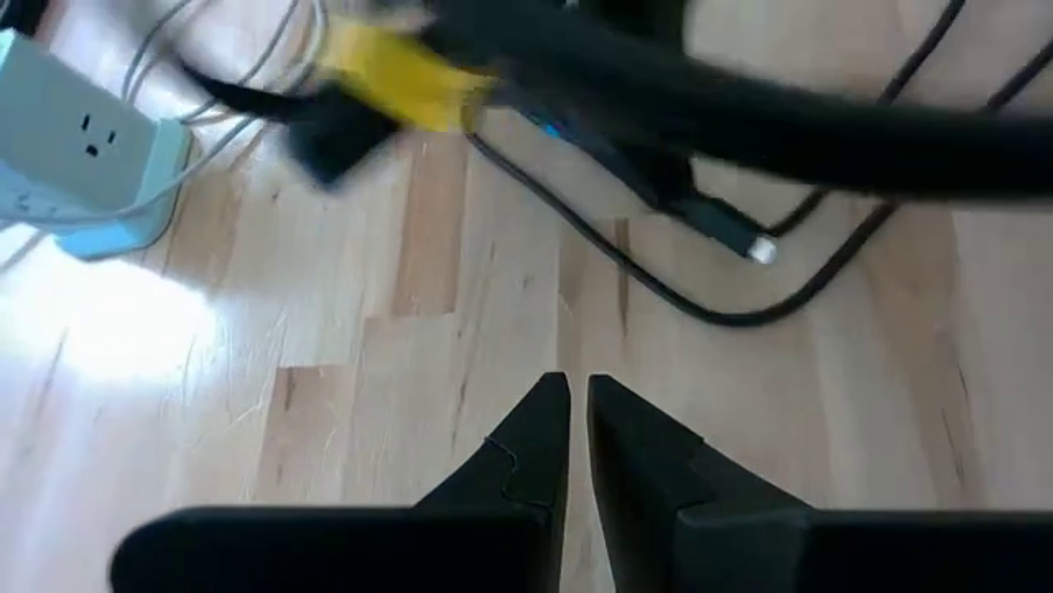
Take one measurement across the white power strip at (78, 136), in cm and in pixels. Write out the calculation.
Actual size ≈ 7.7 cm
Edge pixels: (32, 220), (104, 91)
Size in the image = √((104 − 32)² + (220 − 91)²) = 148 px
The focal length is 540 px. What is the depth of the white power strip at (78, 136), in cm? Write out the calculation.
Depth = focal length × actual size / size in the image = 540 × 7.7 / 148 = 28.1 cm
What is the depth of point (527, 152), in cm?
23.4
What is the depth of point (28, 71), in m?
0.243
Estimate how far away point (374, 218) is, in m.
0.249
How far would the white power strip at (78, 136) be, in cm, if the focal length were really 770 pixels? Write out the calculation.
Depth = focal length × actual size / size in the image = 770 × 7.7 / 148 = 40.1 cm
